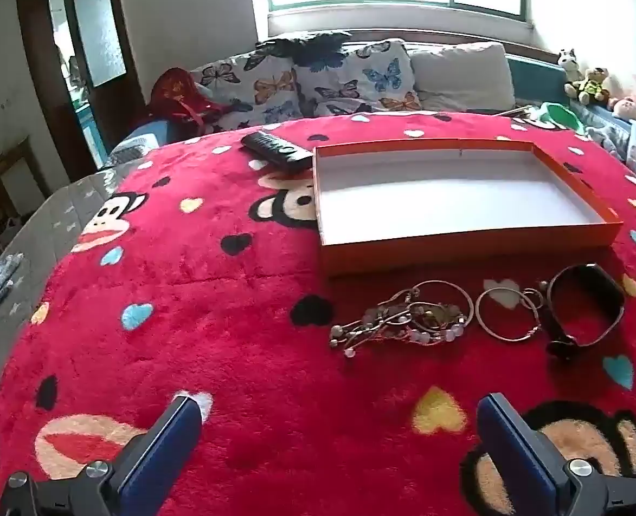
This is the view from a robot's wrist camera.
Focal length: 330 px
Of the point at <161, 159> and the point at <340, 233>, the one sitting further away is the point at <161, 159>.
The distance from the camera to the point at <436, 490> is 13.1 cm.
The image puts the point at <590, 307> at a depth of 20.0 cm.
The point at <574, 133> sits 50.9 cm from the camera.
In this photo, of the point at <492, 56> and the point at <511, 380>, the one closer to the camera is the point at <511, 380>.
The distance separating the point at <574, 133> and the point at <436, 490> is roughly 72.0 cm.
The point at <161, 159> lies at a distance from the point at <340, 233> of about 41.4 cm.
